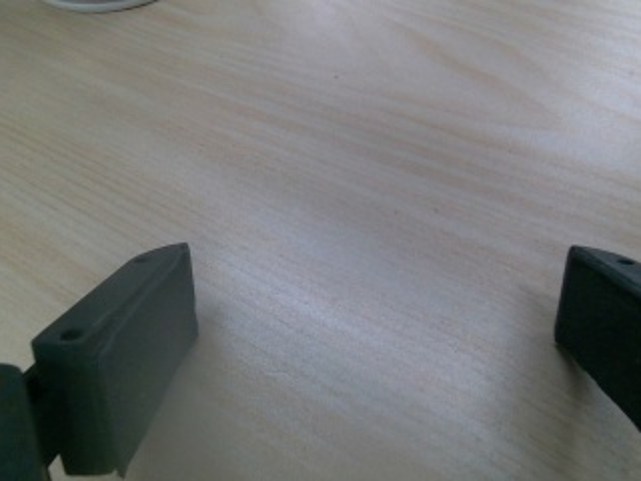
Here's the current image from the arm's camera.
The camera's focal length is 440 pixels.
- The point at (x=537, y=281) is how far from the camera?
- 11 cm
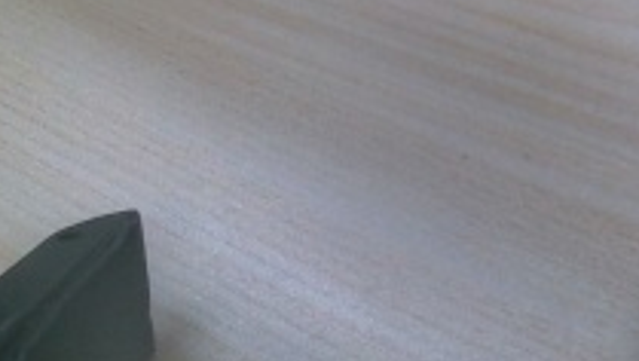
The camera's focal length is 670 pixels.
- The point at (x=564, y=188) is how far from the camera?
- 11 cm
